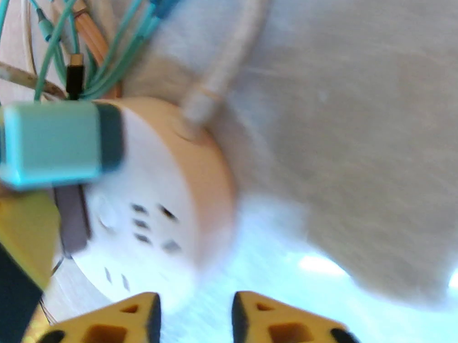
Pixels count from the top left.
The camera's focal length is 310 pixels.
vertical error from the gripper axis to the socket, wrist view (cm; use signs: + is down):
-2.0
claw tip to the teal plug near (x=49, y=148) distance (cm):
6.6
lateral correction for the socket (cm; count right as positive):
-0.9
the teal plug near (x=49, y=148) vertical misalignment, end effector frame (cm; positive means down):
-4.3
